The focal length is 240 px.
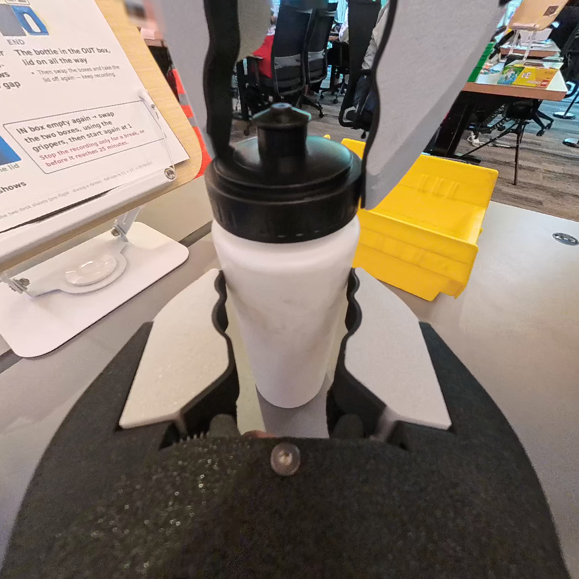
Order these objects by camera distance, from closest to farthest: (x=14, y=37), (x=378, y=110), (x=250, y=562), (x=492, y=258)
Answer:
(x=250, y=562) < (x=378, y=110) < (x=14, y=37) < (x=492, y=258)

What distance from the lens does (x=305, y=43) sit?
7.720ft

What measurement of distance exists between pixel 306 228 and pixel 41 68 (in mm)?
302

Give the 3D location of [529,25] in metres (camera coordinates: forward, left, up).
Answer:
(1.495, -1.478, 1.626)

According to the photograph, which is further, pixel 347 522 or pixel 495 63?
pixel 495 63

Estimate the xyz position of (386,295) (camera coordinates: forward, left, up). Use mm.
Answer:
(103, -41, -3)

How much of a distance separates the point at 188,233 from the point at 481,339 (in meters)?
0.446

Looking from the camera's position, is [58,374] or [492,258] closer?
[58,374]

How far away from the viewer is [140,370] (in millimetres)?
71

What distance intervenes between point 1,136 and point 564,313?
1.988ft

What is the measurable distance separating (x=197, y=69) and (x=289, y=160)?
0.044m

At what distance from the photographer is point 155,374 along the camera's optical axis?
7.0 cm

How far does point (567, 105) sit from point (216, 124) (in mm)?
5937

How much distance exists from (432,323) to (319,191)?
28.1 cm

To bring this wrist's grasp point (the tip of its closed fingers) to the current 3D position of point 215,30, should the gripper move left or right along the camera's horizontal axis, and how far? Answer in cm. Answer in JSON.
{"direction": "left", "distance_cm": 2.2}

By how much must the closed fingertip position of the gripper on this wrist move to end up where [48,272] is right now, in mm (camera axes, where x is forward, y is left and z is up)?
(198, 337, 14)

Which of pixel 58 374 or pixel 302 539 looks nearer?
pixel 302 539

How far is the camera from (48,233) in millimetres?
198

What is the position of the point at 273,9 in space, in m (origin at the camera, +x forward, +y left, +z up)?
(2.859, 0.186, 3.296)

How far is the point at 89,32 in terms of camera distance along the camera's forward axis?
233mm

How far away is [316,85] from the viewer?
12.517ft

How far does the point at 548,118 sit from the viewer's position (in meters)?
2.844

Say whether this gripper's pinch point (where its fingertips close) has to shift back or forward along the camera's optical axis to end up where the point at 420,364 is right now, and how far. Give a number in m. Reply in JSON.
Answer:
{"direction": "back", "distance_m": 0.070}

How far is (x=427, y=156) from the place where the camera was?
0.383 metres

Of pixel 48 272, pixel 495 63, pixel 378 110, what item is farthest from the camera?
pixel 495 63

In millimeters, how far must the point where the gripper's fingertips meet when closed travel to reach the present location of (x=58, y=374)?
279

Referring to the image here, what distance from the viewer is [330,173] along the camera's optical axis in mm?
81
